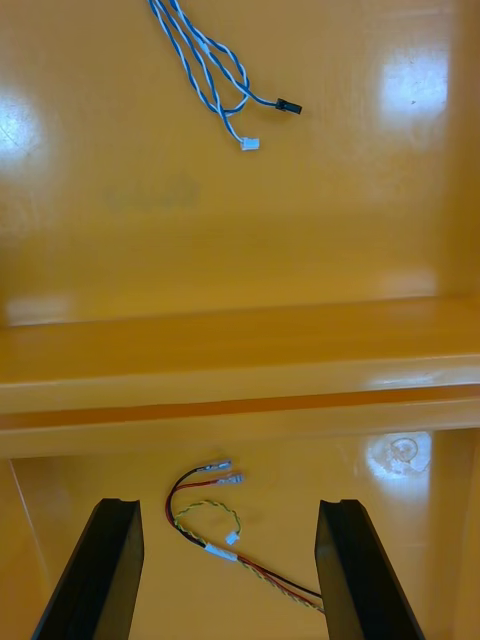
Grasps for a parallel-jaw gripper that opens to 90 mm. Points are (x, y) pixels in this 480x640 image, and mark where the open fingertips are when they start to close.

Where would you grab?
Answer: [[268, 133], [285, 75]]

